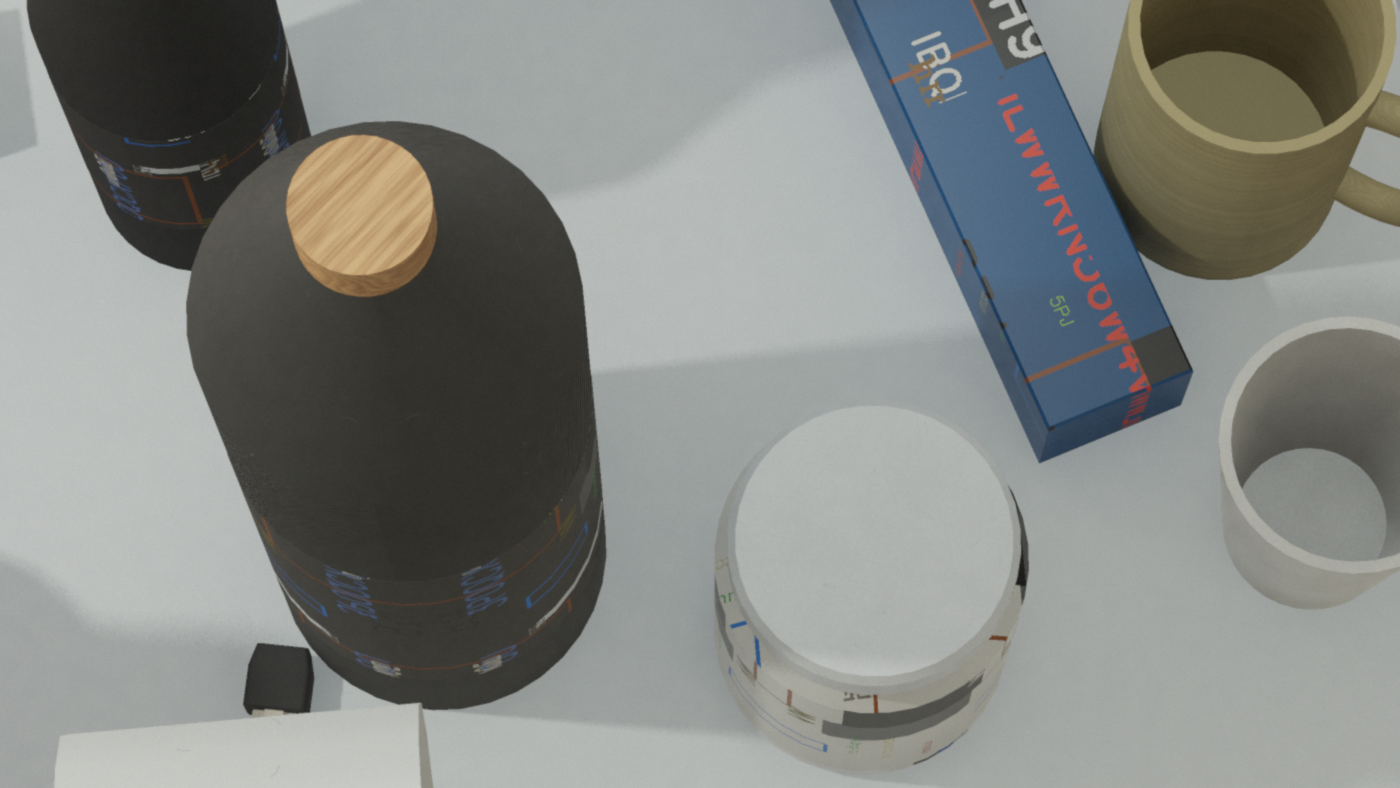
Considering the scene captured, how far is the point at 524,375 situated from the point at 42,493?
0.285 meters

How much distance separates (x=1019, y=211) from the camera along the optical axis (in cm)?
126.0

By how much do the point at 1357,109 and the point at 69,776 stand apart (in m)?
0.401

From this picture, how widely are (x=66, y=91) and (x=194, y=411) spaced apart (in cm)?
14.0

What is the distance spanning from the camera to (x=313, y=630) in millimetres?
1222

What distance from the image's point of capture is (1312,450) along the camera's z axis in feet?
4.189

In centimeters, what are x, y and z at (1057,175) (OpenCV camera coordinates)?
(9.5, -5.8, 126.3)

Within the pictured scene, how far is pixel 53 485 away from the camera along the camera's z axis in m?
1.279

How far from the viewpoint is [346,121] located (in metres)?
1.306

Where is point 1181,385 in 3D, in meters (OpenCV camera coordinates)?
(0.127, -0.002, 1.260)

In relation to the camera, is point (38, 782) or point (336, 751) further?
point (38, 782)

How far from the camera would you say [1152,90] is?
1189 millimetres

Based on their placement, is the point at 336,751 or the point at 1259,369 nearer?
the point at 336,751

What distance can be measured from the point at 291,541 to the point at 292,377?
10.2 cm

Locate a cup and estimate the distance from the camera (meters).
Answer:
(1315, 463), 1.276 meters

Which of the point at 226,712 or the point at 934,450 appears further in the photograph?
the point at 226,712

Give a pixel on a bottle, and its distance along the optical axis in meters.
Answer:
[408, 407], 1.017 meters

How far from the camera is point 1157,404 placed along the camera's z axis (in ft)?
4.167

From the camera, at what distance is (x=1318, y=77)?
4.214 feet
